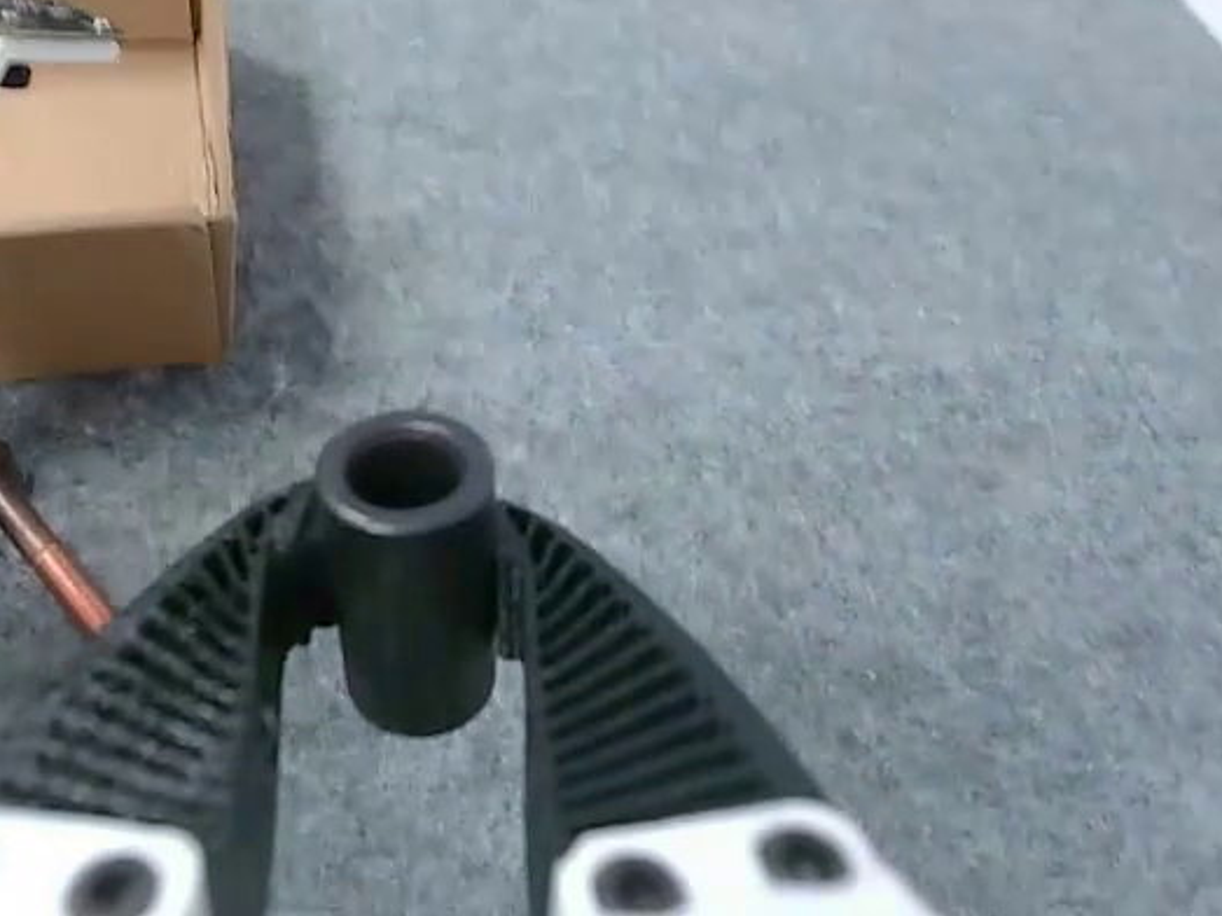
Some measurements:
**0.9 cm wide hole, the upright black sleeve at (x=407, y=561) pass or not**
No

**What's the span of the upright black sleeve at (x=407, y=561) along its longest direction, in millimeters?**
Around 42 mm

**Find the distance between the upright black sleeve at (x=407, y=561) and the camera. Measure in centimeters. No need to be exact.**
Around 11 cm

